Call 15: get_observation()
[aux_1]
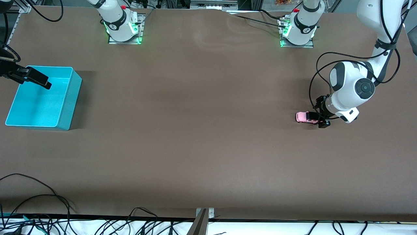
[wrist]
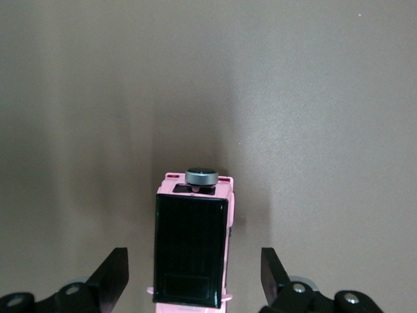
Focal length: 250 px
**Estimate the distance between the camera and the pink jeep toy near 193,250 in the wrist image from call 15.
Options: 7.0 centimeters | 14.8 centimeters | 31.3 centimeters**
14.8 centimeters

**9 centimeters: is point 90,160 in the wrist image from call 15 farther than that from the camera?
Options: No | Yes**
Yes

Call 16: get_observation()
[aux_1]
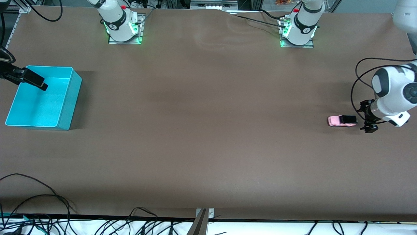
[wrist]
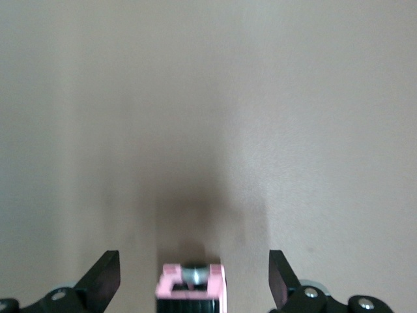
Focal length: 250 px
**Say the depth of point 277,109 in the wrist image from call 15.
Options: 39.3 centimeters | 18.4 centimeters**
18.4 centimeters

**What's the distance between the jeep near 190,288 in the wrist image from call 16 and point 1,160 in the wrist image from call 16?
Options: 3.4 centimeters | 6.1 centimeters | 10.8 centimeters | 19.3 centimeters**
19.3 centimeters

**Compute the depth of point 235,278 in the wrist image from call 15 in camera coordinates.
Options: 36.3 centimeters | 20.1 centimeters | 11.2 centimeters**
20.1 centimeters

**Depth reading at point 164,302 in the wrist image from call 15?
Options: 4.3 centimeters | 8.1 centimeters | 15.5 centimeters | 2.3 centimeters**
15.5 centimeters

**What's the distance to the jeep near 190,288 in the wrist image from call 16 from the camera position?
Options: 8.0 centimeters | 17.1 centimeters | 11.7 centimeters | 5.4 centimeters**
17.1 centimeters

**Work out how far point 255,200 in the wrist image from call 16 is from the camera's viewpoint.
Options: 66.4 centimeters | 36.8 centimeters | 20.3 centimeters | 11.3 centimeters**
20.3 centimeters

